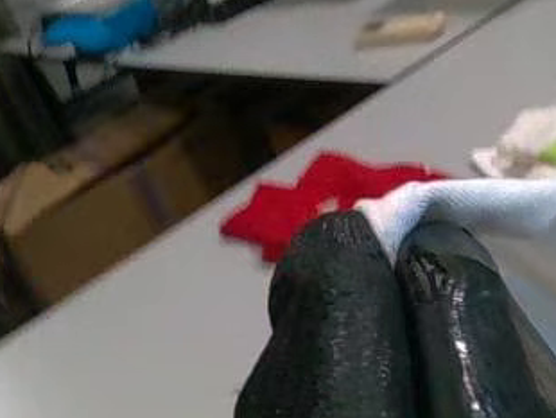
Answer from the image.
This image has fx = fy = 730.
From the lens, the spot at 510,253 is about 4in away.
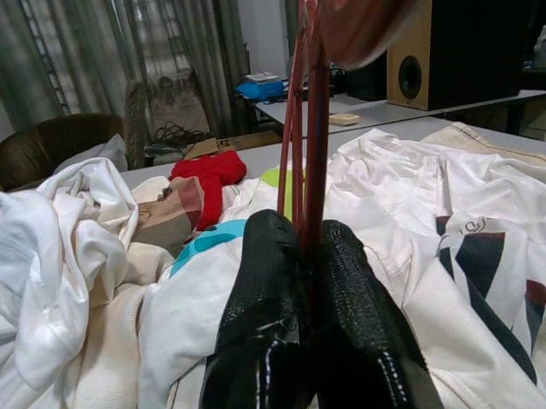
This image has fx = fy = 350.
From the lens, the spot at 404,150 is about 17in away.
